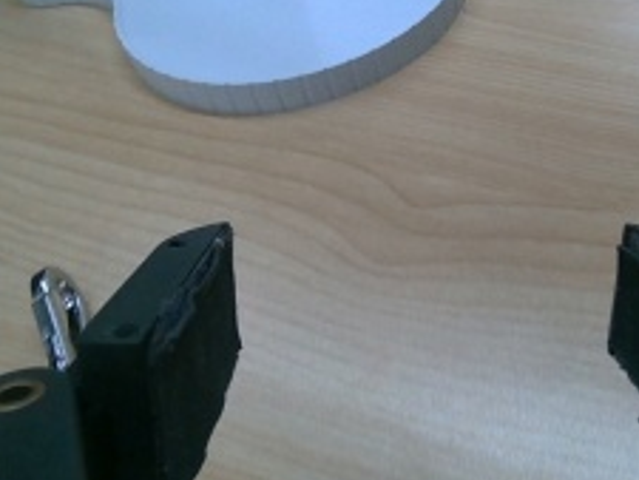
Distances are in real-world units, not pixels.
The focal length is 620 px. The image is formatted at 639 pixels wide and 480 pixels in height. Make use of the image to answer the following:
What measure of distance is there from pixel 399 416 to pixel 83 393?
11.4cm

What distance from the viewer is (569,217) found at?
193mm

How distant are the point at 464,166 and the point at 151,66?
140 mm

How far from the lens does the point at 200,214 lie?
9.03 inches

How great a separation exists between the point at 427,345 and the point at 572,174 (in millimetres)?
79

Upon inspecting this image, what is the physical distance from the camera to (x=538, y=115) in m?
0.221

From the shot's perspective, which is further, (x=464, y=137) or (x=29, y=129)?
(x=29, y=129)

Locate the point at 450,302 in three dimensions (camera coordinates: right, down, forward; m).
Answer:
(0.040, 0.019, 0.185)

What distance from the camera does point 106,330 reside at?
7.2cm

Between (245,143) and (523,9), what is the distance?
132 millimetres

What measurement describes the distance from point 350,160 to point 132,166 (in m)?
0.090

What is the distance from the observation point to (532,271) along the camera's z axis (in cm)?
18.5

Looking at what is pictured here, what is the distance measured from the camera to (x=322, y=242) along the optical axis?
0.685ft

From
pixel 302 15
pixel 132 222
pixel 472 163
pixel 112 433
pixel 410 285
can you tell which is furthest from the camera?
pixel 302 15

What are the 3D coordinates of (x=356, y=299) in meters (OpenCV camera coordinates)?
(0.012, 0.019, 0.193)

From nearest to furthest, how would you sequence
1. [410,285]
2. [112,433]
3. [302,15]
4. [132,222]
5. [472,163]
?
1. [112,433]
2. [410,285]
3. [472,163]
4. [132,222]
5. [302,15]

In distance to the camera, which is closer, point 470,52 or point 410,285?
point 410,285

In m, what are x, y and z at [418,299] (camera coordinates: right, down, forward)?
(0.031, 0.018, 0.188)

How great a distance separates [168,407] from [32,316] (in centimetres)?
16.6

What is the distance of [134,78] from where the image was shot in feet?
0.941

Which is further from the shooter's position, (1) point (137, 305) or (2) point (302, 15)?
(2) point (302, 15)

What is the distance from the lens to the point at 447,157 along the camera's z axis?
21.9 centimetres

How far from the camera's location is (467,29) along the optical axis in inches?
10.13
